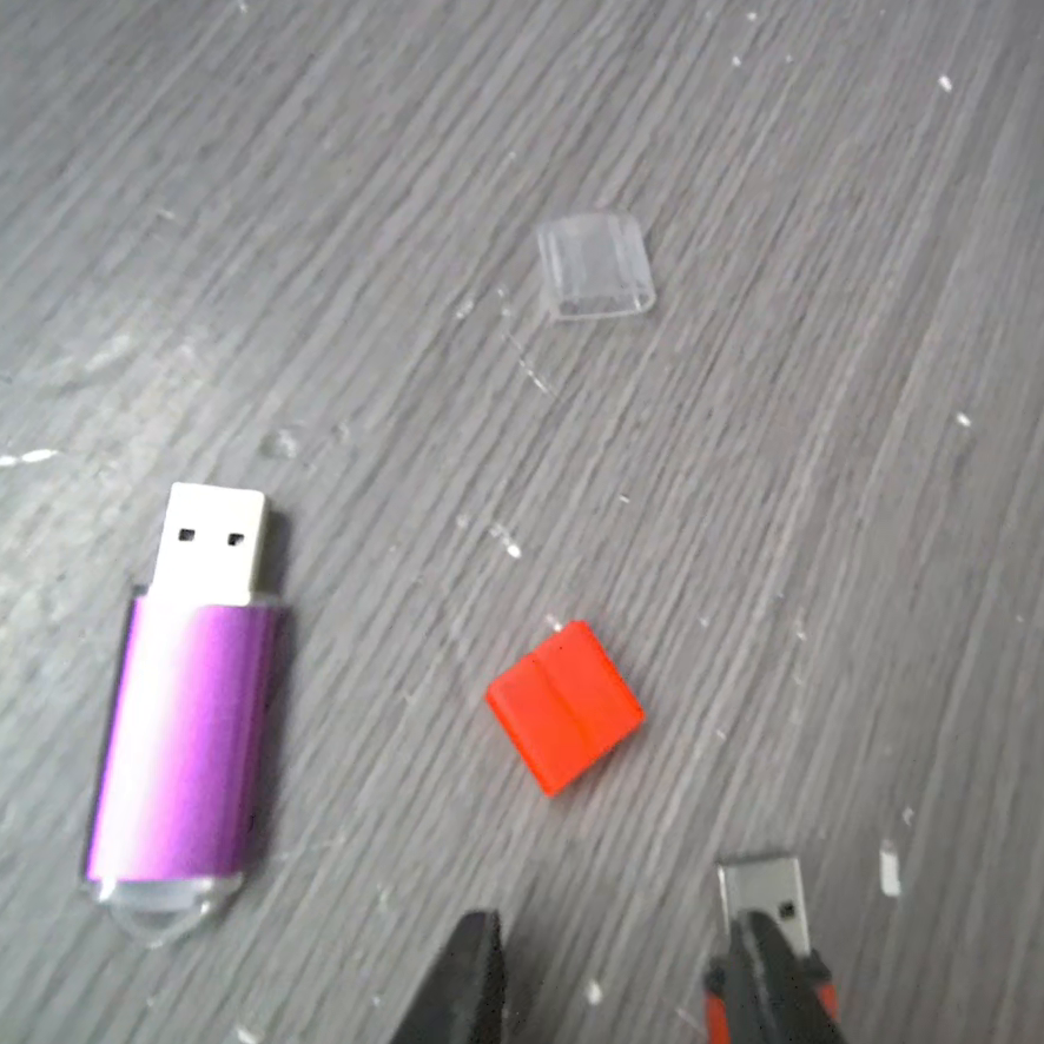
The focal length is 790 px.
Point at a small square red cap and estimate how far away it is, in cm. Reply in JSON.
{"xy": [565, 704], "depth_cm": 10.7}
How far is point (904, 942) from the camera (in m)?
0.12
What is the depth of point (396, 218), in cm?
12.8
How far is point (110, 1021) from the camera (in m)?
0.09
